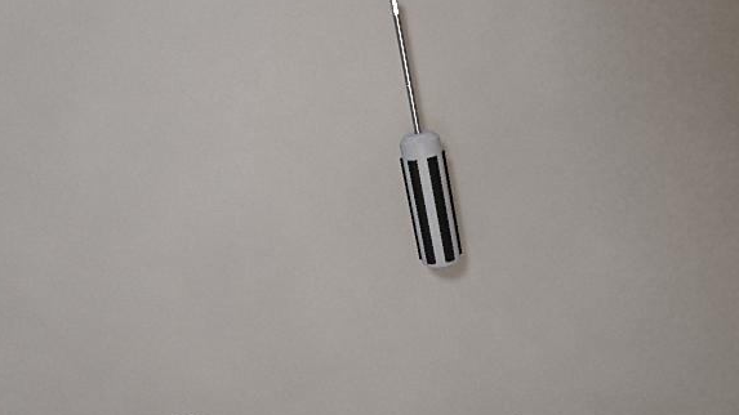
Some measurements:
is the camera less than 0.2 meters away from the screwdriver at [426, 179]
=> No.
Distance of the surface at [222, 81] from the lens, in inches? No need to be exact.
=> Approximately 10 inches.
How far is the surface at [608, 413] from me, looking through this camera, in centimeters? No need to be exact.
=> Approximately 30 centimeters.
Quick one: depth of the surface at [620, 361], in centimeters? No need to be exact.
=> Approximately 29 centimeters.
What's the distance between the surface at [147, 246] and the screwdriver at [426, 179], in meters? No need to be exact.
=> Approximately 0.14 meters.
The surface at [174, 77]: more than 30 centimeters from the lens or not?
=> No.
